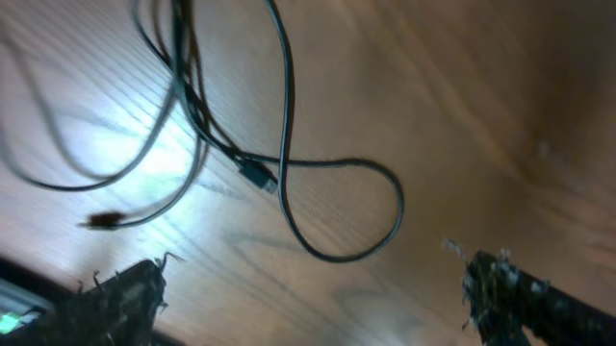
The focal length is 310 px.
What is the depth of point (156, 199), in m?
0.300
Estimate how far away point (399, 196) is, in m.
0.314
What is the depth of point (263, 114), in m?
0.276
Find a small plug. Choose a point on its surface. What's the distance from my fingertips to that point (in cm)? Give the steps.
Where the fingertips would meet: pixel (304, 286), depth ≈ 9.5 cm
Small plug: pixel (255, 172), depth ≈ 29.2 cm
Ahead = object depth − fingertip depth = 29.2 − 9.5 = 19.7 cm
Right of the fingertips ≈ -4.6 cm
Down from the fingertips ≈ -3.4 cm
Straight-line distance = √(ahead² + right² + down²) = √(19.7² + (-4.6)² + (-3.4)²) = 20.5 cm
